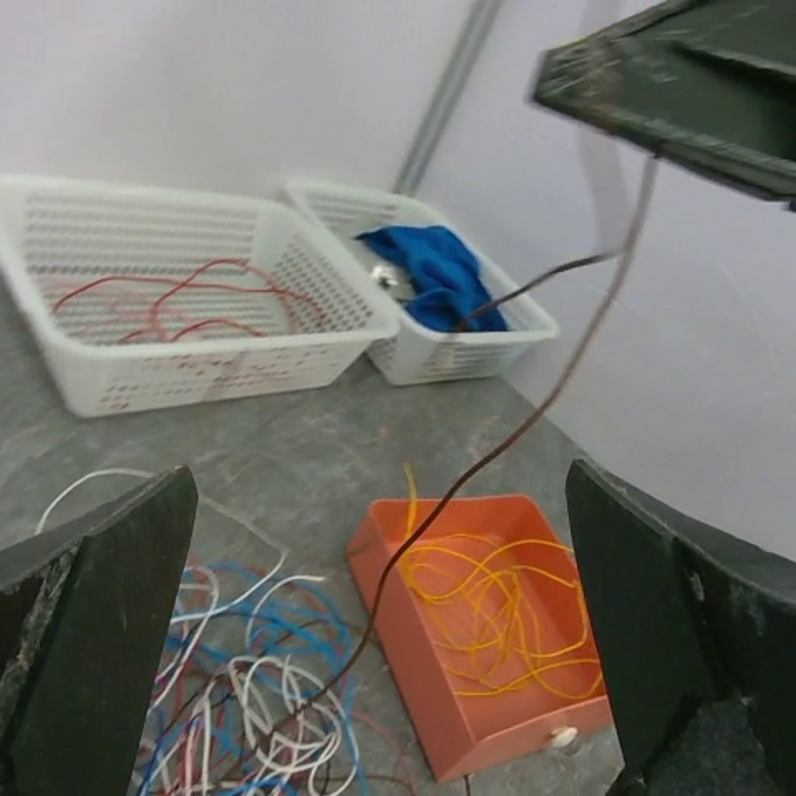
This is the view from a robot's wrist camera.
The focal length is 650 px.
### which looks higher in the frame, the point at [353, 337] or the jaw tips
the point at [353, 337]

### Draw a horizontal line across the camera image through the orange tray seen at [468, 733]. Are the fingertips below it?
no

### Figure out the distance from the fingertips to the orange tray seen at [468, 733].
0.318 metres

